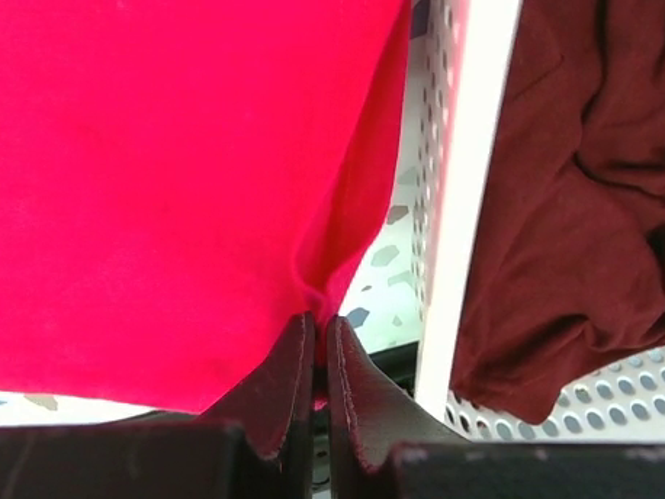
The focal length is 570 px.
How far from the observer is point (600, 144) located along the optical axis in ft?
0.690

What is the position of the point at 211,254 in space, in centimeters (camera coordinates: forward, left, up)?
(20.9, 4.4, -0.2)

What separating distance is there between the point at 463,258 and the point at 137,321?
0.137 m

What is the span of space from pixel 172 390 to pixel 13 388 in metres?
0.065

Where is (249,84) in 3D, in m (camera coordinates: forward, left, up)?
(0.180, 0.026, 0.052)

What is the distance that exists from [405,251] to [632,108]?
0.346 ft

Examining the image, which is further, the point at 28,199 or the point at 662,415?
the point at 662,415

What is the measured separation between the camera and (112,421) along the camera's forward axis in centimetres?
29.2

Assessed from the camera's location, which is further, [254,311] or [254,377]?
[254,311]

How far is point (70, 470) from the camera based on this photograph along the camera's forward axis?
0.104 ft

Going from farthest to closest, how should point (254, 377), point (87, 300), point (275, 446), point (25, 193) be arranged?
point (87, 300) → point (25, 193) → point (254, 377) → point (275, 446)

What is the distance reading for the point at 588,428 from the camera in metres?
0.267

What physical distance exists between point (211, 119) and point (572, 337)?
0.175 m

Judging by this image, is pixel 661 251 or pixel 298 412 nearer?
pixel 298 412

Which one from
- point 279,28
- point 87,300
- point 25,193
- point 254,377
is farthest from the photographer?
point 87,300

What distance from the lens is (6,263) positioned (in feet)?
0.673

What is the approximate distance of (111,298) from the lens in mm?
215

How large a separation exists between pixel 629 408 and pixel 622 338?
44 millimetres

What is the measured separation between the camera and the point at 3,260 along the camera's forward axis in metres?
0.204

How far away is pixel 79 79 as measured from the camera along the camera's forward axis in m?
0.174

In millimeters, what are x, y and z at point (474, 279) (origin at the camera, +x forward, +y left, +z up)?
(202, -50, -11)

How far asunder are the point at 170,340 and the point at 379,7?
144 millimetres

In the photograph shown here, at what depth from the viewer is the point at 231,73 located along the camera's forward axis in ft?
0.584
